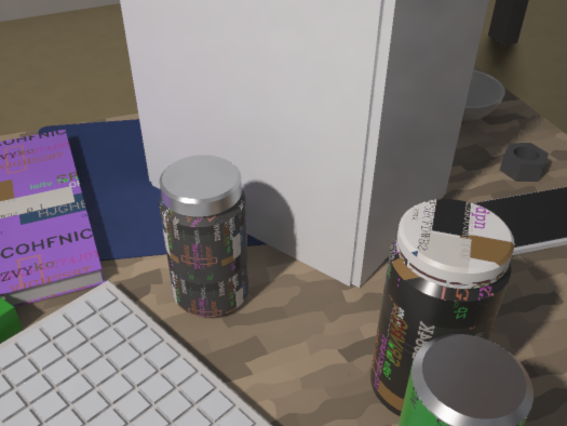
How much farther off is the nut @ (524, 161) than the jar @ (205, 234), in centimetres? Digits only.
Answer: 19.2
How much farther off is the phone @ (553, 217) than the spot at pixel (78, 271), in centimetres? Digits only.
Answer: 7.3
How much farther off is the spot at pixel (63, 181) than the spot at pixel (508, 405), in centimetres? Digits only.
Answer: 31.9
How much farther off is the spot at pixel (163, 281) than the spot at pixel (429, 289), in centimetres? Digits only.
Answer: 17.5
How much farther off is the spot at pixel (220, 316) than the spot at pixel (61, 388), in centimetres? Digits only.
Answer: 7.3
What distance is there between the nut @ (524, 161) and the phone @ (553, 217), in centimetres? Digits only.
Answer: 7.3
